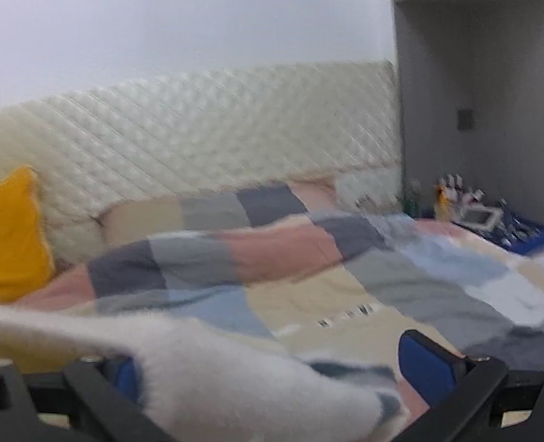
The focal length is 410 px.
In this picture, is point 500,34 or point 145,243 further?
point 500,34

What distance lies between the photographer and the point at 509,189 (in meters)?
1.43

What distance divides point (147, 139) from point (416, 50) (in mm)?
1009

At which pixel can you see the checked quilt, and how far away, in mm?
[334, 277], 903 mm

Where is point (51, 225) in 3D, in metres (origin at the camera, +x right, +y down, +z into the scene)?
(-0.658, 0.007, 1.109)

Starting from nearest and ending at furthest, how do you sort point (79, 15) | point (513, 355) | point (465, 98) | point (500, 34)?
point (513, 355), point (79, 15), point (500, 34), point (465, 98)

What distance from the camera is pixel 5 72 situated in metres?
1.06

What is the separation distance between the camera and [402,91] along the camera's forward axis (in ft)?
4.62

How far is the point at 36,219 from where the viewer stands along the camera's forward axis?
1.03 m

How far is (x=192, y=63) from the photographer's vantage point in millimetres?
1238

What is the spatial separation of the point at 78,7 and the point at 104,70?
24.3 centimetres

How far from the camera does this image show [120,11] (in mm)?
1134

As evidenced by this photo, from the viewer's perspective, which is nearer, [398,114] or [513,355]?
[513,355]

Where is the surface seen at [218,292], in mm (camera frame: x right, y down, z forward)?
(-118, 157, 899)

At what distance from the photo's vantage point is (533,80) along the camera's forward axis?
119.9 centimetres

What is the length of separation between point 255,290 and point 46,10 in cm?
109.4

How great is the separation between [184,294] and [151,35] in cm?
82.9

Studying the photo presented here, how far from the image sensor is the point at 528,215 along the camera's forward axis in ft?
4.47
